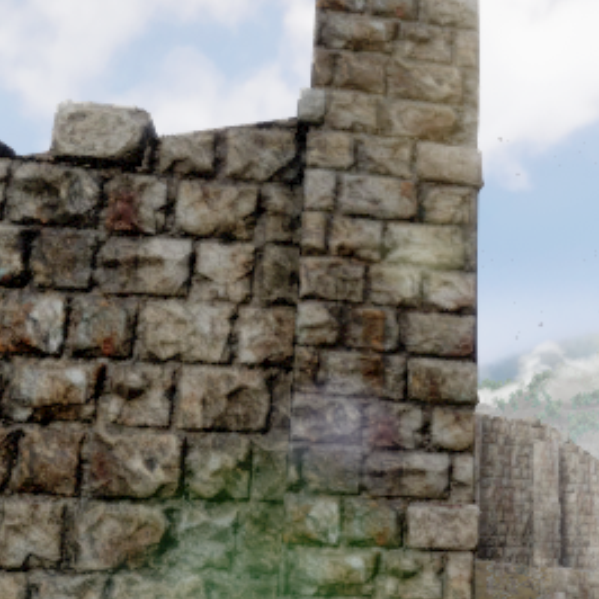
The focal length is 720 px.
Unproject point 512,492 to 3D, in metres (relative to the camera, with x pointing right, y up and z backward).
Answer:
(9.35, -8.41, -30.13)

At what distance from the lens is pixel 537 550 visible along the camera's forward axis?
3004 centimetres

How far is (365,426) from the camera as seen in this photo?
4.91m

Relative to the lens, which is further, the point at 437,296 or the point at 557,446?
the point at 557,446

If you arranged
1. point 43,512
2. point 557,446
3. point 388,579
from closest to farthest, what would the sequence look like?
1. point 388,579
2. point 43,512
3. point 557,446

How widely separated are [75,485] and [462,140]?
12.2 ft

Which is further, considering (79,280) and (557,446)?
(557,446)

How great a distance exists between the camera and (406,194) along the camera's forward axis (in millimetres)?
5342

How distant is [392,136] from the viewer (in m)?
5.45

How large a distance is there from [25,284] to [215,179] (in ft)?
5.06

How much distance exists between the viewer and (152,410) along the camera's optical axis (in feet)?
17.0

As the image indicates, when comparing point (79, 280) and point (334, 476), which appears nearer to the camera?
point (334, 476)

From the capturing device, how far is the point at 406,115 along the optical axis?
18.0 feet

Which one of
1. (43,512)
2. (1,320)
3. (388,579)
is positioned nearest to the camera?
(388,579)

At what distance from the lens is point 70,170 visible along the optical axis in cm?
562

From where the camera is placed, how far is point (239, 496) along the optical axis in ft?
16.6

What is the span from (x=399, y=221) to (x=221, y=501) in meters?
2.36

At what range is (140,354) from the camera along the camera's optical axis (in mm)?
5284

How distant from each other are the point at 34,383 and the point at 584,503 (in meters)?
32.7

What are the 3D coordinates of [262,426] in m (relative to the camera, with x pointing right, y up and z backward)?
(-0.24, -0.91, -5.17)

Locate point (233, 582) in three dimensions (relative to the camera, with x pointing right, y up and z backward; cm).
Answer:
(-43, -193, -490)

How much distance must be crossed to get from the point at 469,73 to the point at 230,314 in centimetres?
264

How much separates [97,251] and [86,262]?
11cm
